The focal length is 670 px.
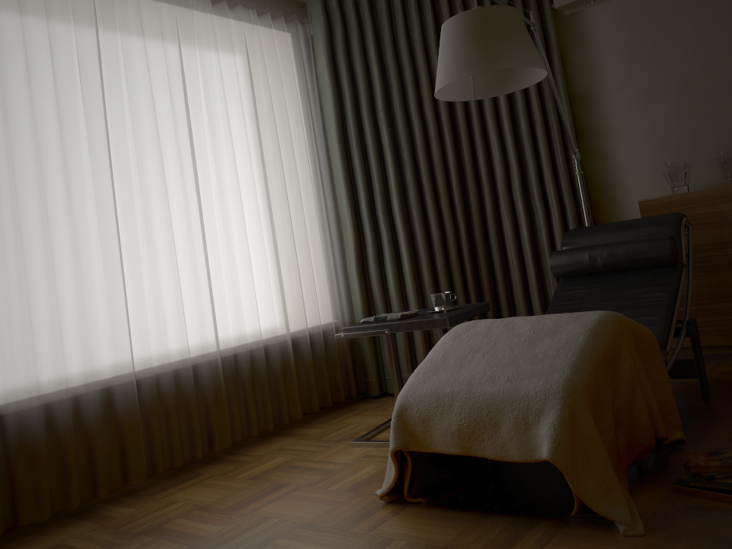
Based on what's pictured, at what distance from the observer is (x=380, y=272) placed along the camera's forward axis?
3.96m

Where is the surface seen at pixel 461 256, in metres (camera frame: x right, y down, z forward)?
(0.57, -0.11, 4.05)

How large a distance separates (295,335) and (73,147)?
1.50 meters

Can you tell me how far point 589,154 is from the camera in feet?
13.9

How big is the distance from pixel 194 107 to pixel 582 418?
2.34 metres

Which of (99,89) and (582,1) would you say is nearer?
(99,89)

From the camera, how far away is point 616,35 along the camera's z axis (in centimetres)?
404

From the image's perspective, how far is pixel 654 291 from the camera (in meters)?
2.88

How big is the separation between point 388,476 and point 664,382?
102 centimetres

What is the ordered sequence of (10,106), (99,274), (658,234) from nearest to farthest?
1. (10,106)
2. (99,274)
3. (658,234)

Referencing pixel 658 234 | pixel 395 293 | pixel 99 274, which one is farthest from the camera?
pixel 395 293

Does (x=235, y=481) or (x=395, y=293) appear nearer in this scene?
(x=235, y=481)

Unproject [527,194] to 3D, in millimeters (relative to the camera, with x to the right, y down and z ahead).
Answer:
(993, -491, 4099)

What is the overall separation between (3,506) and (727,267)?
11.1 feet

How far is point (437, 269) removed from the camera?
3.97 meters

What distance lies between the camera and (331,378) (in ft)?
12.6

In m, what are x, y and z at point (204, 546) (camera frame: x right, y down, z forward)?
(-0.50, 0.84, 2.15)

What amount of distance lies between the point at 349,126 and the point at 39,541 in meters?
2.56

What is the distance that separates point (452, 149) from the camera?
13.1 feet

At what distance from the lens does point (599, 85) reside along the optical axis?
414 centimetres

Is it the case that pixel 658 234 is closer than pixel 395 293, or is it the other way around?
pixel 658 234

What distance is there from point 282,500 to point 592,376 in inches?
46.7

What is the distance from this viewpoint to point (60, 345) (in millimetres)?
2619
